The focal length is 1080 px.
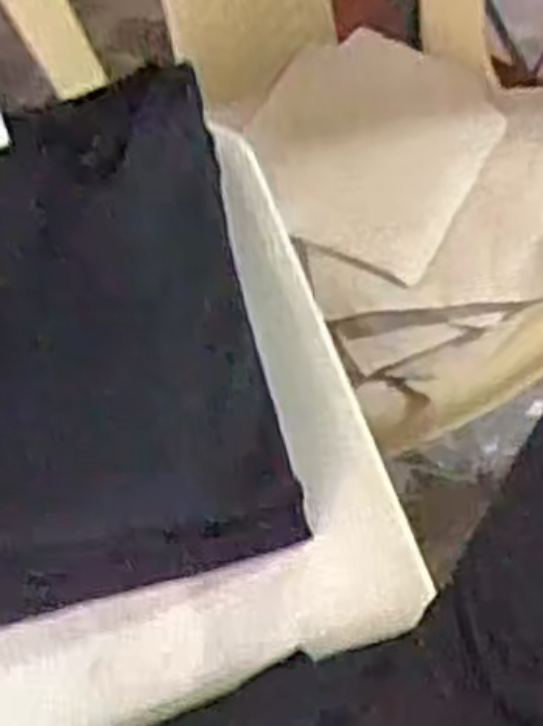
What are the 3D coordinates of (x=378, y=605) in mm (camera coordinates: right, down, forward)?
(56, 126, 553)

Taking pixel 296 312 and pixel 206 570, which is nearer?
pixel 206 570

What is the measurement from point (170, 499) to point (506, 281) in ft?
1.812

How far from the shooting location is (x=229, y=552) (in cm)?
56.7

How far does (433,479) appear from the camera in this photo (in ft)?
4.578

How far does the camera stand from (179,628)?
1.836 ft

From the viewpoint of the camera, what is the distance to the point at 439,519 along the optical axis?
4.548 ft

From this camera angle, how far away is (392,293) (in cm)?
97.7

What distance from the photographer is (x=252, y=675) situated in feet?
1.794

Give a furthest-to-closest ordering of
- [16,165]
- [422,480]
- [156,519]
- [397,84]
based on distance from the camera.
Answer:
1. [422,480]
2. [397,84]
3. [16,165]
4. [156,519]

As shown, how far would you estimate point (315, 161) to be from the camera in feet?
3.490

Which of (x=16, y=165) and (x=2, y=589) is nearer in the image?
(x=2, y=589)

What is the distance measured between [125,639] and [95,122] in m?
0.274

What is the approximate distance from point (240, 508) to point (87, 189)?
0.191m

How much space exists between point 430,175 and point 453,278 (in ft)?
0.465

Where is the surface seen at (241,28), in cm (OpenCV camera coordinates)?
(-2.6, -32.5, 117.1)

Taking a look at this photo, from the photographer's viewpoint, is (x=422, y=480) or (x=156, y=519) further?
(x=422, y=480)

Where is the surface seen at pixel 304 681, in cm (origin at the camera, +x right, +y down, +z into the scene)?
(1.6, 15.9, 52.7)

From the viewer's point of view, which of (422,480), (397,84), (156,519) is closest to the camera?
(156,519)

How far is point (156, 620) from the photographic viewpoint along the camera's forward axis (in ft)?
1.848

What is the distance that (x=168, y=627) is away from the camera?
0.561 m

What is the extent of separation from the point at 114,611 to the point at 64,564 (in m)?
0.041

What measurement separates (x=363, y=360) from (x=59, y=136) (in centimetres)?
42.9
